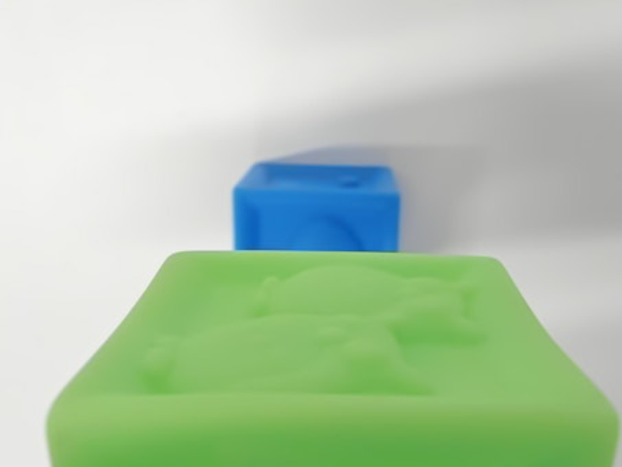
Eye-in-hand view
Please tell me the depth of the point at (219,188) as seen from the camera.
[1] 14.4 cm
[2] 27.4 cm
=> 2
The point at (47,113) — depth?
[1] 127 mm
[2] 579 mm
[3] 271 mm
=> 3
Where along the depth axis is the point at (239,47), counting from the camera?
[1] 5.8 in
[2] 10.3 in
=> 2
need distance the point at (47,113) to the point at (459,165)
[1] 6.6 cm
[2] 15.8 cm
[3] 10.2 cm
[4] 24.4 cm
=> 2
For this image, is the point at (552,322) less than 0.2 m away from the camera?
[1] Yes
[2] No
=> 2
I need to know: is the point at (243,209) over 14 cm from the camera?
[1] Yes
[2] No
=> 1
